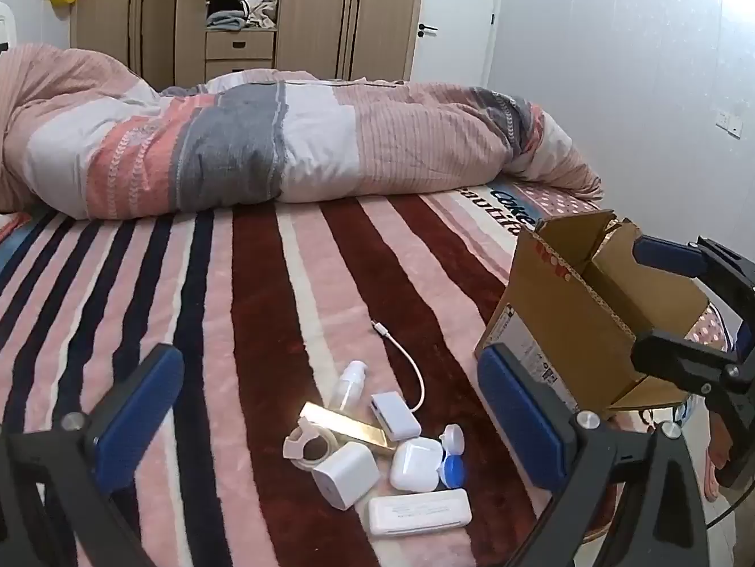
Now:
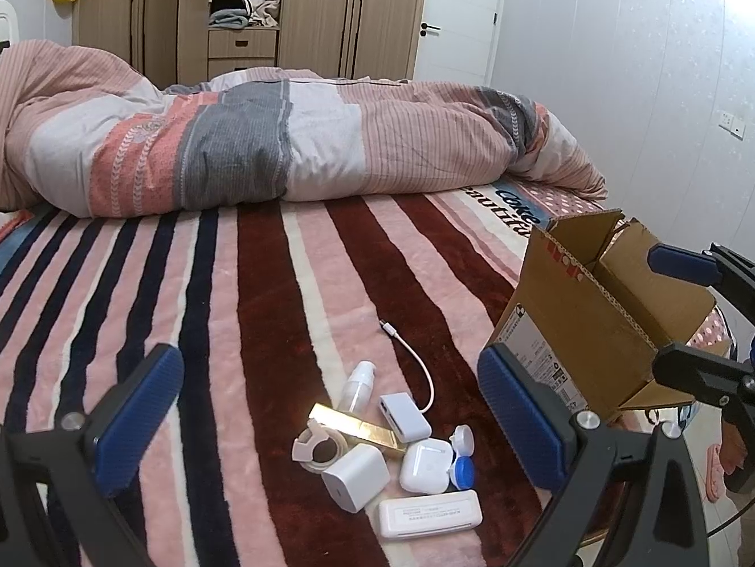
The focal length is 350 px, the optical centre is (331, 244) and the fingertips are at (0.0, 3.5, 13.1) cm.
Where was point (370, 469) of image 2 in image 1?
[360, 467]
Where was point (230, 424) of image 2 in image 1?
[223, 422]
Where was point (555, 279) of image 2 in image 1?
[544, 279]
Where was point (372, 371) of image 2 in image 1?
[363, 370]
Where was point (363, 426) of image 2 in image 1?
[353, 425]
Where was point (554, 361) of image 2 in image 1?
[543, 360]
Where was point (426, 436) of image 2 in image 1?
[416, 435]
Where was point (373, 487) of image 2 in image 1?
[362, 485]
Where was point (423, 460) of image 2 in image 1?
[412, 458]
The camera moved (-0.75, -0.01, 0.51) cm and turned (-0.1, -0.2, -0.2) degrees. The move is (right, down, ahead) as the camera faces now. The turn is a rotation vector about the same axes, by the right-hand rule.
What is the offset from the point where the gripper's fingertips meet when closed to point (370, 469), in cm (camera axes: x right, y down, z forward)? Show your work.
Match in image 1: (360, 467)
Lens distortion: too large to triangulate
Estimated depth ≈ 22.3 cm
Right of the camera ≈ 3.0 cm
Down from the camera ≈ 16.9 cm
Offset = (right, down, depth) - fingertips = (3.0, 16.9, 22.3) - (0.0, 3.5, 13.1) = (3.0, 13.4, 9.2) cm
Between the fingers? no
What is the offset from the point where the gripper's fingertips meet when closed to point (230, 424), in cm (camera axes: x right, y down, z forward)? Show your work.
Match in image 1: (223, 422)
Lens distortion: too large to triangulate
Estimated depth ≈ 26.7 cm
Right of the camera ≈ -8.8 cm
Down from the camera ≈ 15.7 cm
Offset = (right, down, depth) - fingertips = (-8.8, 15.7, 26.7) - (0.0, 3.5, 13.1) = (-8.8, 12.2, 13.6) cm
Between the fingers? no
